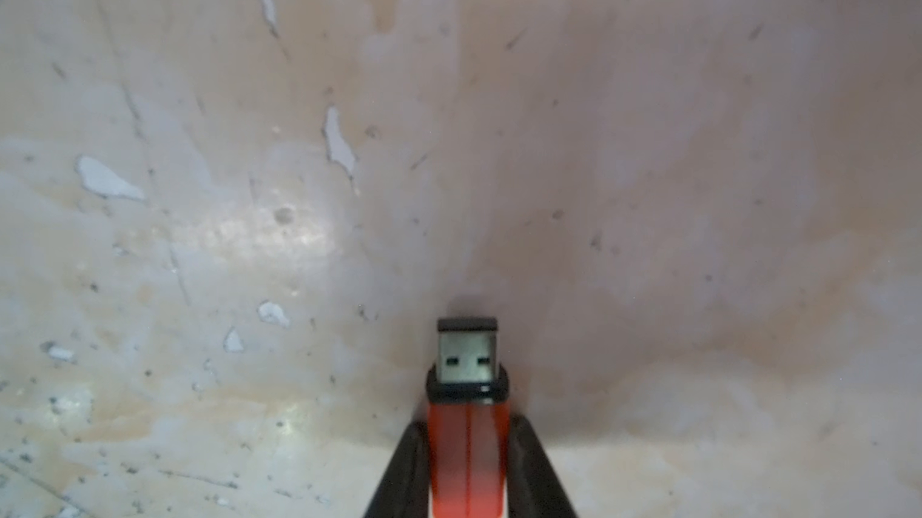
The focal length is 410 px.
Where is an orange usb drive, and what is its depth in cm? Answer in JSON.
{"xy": [466, 375], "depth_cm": 8.4}
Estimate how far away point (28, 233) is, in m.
0.077
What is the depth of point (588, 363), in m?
0.092
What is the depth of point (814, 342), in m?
0.091
